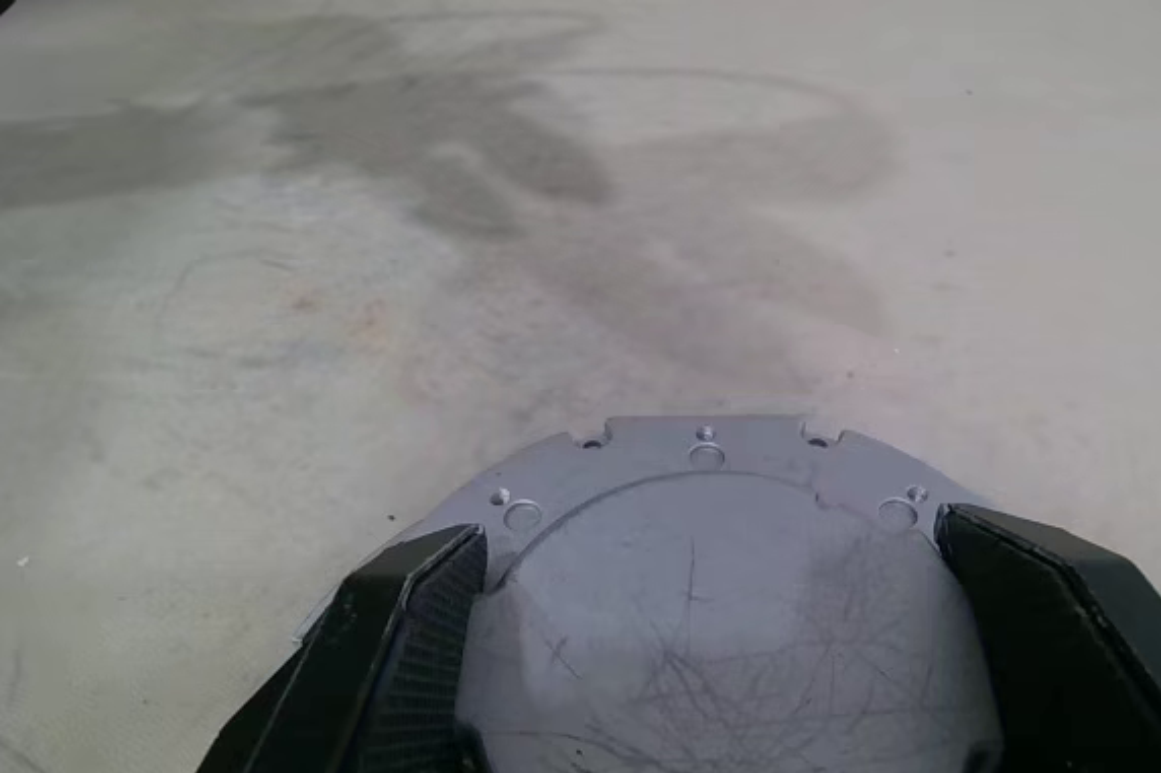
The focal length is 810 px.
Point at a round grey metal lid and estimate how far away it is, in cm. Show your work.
Position in the image: (727, 711)
Edge pixels: (457, 710), (980, 650)
Span in pixels = √((980 − 457)² + (710 − 650)²) = 526 px
True span ≈ 6.0 cm
Distance from the camera = focal length × true span / span in pixels = 810 × 6.0 / 526 = 9.2 cm
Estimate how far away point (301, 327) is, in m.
0.18
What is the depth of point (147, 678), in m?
0.12
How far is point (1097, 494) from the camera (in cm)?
14.7
